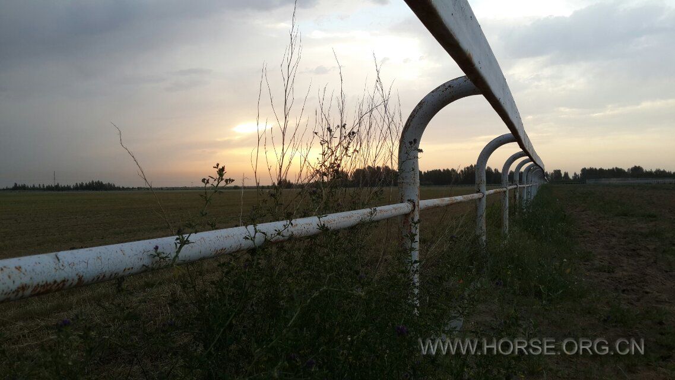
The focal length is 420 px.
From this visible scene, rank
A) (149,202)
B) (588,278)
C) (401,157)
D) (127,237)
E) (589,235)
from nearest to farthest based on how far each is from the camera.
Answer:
(401,157) < (588,278) < (589,235) < (127,237) < (149,202)

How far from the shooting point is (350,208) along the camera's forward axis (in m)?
2.92

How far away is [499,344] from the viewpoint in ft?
7.79

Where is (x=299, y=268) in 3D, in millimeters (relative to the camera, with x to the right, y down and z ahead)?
(-163, 338, 1821)

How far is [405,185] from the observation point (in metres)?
2.62

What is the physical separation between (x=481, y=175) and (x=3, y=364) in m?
4.60

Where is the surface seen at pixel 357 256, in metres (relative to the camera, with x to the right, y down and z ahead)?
(0.11, 0.37, 2.35)

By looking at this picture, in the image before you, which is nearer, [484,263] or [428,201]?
[428,201]

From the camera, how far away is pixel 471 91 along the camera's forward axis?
2418 mm

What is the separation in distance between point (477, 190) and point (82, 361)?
4453mm

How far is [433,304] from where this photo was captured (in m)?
2.29

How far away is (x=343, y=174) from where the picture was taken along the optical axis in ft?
10.2

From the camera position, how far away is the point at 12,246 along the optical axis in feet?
34.7

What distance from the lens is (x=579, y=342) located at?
9.29 ft

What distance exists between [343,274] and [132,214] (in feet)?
68.5

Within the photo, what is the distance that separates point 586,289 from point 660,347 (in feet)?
3.66

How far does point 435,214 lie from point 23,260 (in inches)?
388

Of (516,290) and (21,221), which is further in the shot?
(21,221)

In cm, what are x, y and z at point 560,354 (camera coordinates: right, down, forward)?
(140, 103, 267)

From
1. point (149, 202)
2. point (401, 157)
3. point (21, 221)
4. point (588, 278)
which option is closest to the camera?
point (401, 157)

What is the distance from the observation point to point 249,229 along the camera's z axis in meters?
1.45

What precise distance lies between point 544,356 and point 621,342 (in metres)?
0.70

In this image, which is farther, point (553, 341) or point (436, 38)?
point (553, 341)
